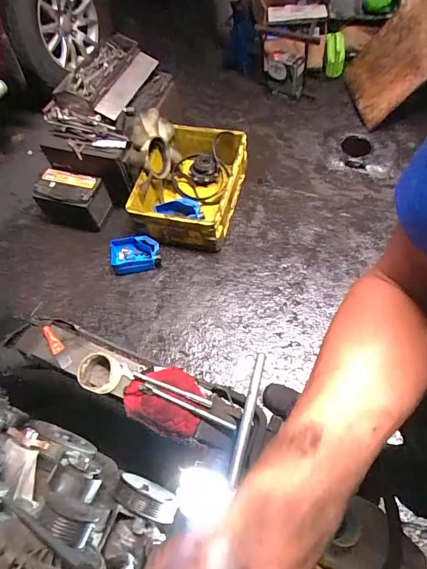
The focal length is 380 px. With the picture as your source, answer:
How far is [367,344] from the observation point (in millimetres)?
291

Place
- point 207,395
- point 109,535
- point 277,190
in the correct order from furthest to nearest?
point 277,190 → point 207,395 → point 109,535

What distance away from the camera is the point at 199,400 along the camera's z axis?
2.809 ft

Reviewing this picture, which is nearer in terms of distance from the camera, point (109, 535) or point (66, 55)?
point (109, 535)

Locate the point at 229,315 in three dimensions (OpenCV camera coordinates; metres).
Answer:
(0.064, 0.124, 1.508)

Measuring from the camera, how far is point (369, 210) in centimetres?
169.1

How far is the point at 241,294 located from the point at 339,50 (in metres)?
1.745

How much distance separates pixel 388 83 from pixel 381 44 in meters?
0.203

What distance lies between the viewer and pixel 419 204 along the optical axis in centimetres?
29.0

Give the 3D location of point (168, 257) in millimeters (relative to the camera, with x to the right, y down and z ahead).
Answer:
(-197, -116, 1641)

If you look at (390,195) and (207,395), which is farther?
(390,195)

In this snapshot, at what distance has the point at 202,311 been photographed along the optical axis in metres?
1.522

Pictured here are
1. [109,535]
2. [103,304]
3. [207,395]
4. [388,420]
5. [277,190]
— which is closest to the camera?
[388,420]

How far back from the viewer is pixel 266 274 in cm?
158.2

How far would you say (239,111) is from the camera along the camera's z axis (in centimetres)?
218.0

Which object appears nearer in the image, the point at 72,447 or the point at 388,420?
the point at 388,420

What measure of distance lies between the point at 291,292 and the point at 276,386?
0.399m

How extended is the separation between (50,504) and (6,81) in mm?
2023

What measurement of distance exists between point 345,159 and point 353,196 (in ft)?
0.824

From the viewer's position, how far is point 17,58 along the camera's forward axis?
1714 millimetres

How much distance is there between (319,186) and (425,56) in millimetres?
837

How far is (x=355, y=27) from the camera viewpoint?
2.276m

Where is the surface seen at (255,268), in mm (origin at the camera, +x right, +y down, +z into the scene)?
(178, -68, 1602)
